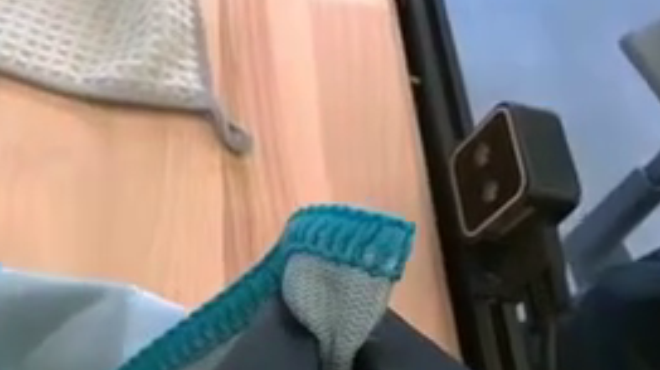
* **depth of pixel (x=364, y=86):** 39.3 cm.
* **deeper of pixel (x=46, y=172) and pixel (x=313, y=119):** Pixel (x=313, y=119).
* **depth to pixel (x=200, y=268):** 30.8 cm.
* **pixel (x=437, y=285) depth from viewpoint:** 34.1 cm.
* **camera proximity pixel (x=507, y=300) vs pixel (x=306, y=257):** Pixel (x=306, y=257).
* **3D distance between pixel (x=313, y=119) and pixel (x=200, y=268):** 9.7 cm.
